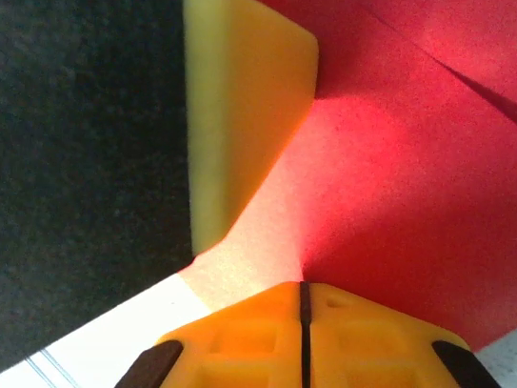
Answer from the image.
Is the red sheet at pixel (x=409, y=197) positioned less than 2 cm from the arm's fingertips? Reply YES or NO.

NO

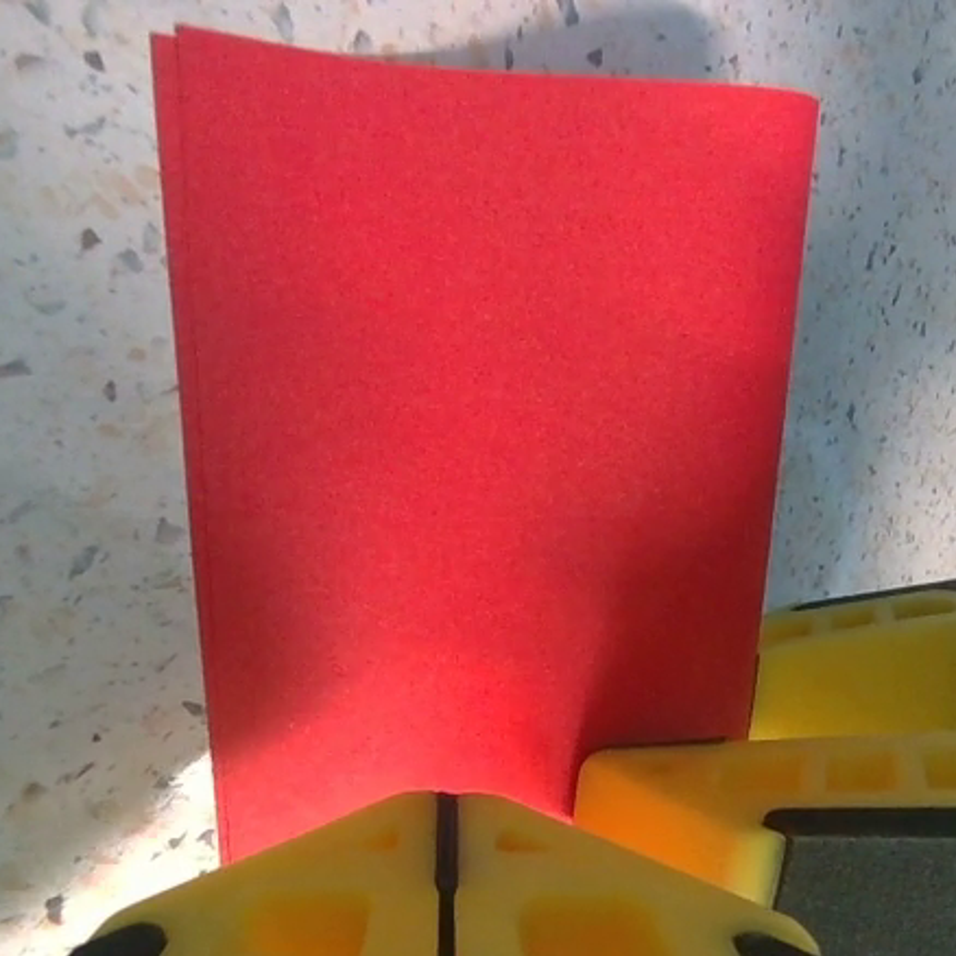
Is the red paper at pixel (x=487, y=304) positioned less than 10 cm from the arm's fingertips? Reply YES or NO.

YES

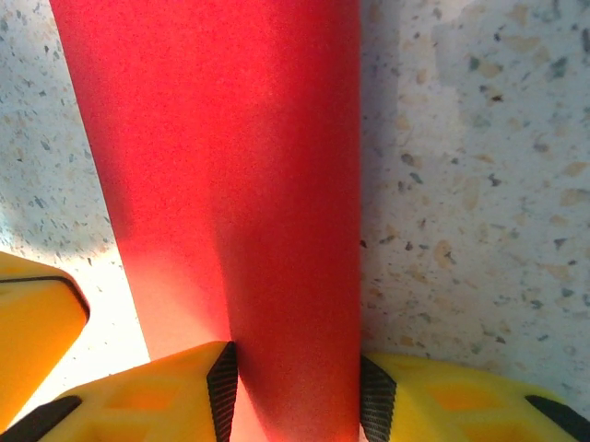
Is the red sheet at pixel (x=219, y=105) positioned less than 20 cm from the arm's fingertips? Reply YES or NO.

YES

